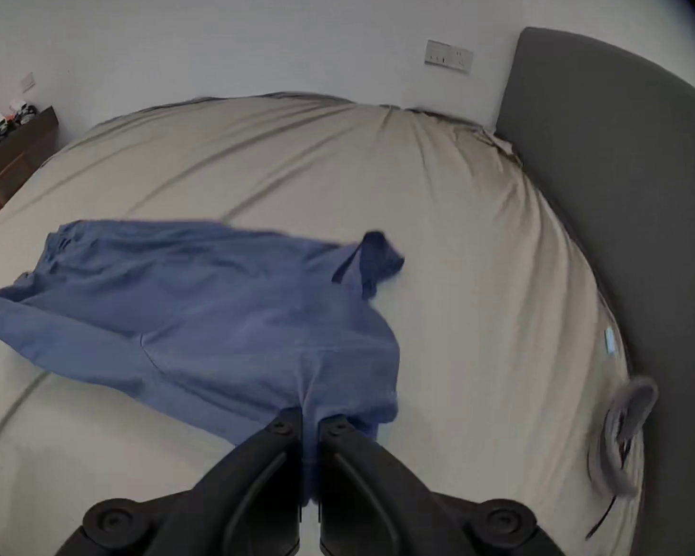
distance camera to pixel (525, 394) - 27.1 centimeters
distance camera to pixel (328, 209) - 43.6 centimeters
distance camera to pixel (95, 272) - 28.4 centimeters
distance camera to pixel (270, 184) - 47.0 centimeters
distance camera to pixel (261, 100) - 86.2 centimeters
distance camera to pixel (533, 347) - 31.5 centimeters
